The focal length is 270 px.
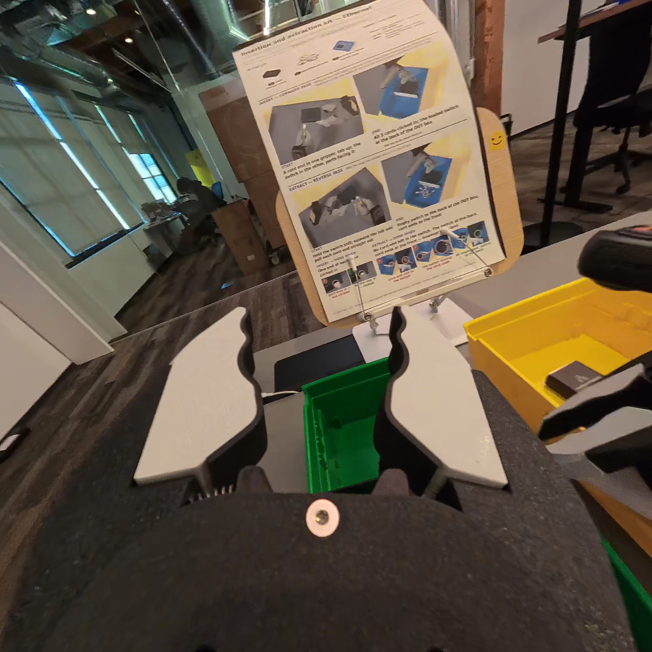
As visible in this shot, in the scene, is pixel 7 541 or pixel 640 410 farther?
pixel 7 541

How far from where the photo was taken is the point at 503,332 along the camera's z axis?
1.335 feet

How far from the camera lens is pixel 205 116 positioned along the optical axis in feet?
15.81

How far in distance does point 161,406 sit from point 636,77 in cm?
356.0

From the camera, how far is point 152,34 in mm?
4359

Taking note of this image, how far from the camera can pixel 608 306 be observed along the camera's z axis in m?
0.39

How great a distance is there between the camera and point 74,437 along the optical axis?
1.87 metres

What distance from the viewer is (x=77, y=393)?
237.5 cm

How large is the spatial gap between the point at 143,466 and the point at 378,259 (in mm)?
393

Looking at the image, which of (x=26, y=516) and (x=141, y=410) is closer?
(x=141, y=410)

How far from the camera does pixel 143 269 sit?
14.952 feet

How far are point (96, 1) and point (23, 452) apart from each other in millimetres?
4146

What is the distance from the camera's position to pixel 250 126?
8.132ft

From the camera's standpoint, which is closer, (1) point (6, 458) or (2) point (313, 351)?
(2) point (313, 351)

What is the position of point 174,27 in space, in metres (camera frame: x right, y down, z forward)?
(-2.365, -4.643, 4.258)

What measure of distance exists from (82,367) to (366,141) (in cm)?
354.9

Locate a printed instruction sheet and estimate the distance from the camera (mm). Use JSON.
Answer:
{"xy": [370, 159], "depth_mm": 380}

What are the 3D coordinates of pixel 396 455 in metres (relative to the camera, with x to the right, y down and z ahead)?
(0.018, 0.033, 0.071)
